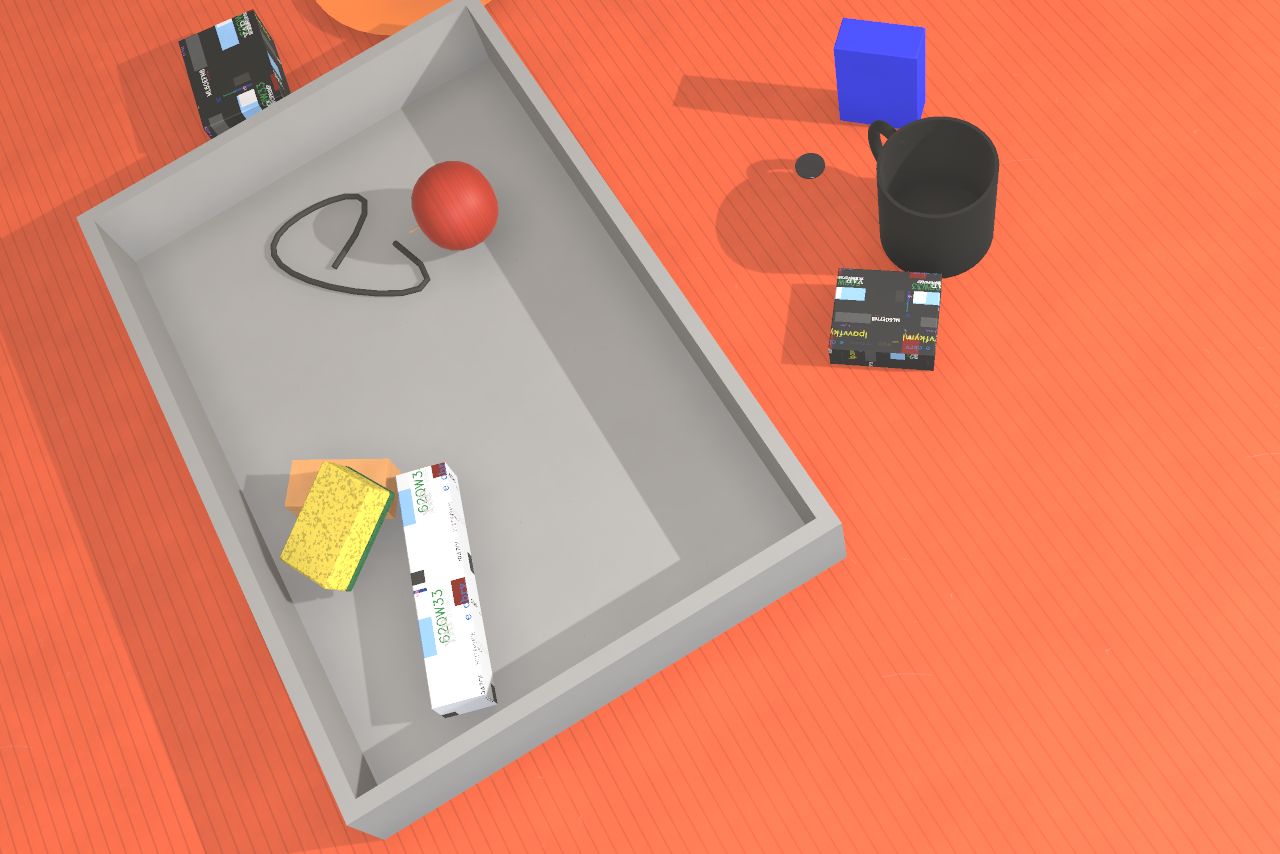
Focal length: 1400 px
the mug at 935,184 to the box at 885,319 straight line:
14.5 centimeters
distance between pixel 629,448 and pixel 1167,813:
46.9 centimeters
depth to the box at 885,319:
109.2 centimeters
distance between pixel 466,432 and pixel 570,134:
26.1 centimeters
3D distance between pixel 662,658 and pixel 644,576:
7.5 centimeters
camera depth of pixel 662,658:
102.0 centimeters
